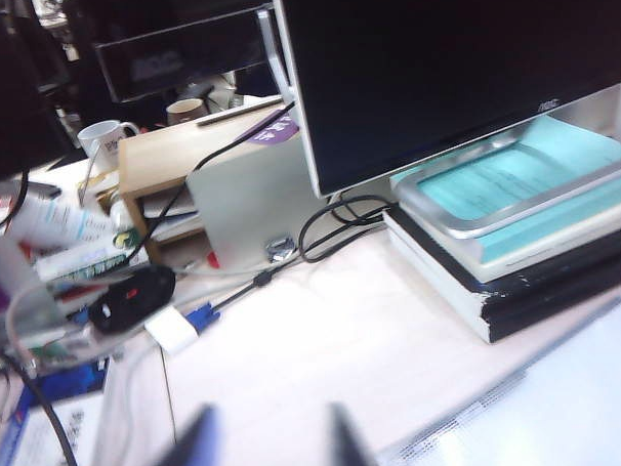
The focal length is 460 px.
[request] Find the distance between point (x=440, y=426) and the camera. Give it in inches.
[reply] 16.3
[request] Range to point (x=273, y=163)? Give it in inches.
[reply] 23.0
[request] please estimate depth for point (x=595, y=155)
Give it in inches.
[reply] 21.6
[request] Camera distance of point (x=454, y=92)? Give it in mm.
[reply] 430
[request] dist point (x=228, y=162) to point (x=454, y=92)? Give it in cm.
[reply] 27.2
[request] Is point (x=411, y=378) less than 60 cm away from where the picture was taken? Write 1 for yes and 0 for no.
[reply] 1
